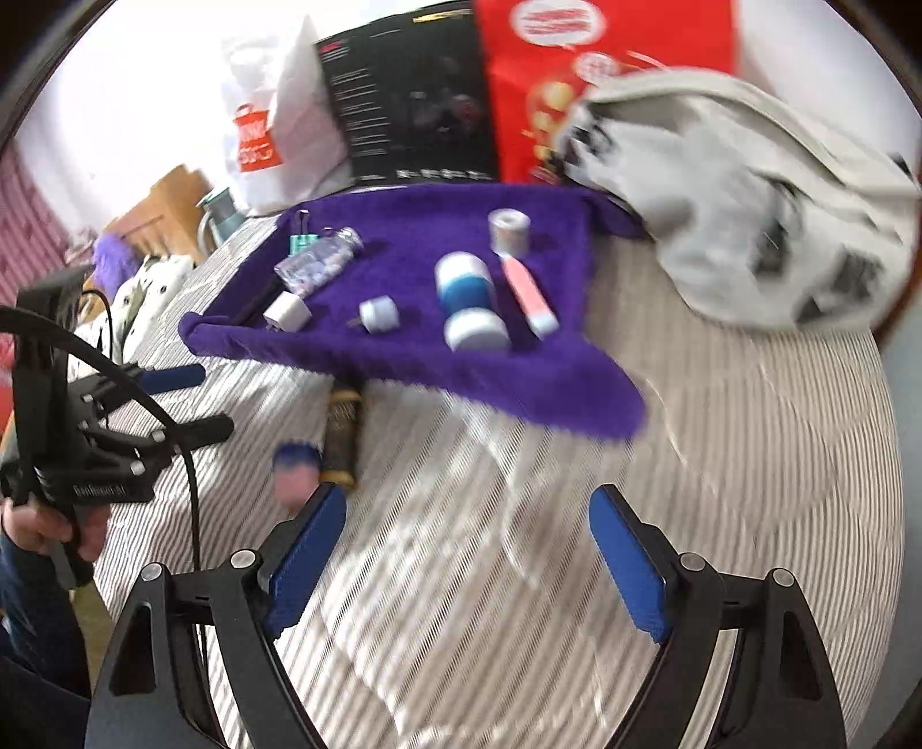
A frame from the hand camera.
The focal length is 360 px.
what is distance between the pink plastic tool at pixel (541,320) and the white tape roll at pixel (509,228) Roughly 0.090 m.
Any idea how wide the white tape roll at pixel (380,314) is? Maybe 0.028 m.
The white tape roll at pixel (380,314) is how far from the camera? The camera is 0.238 m from the white tape roll at pixel (380,314).
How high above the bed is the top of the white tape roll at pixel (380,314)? Its top is 0.027 m up.
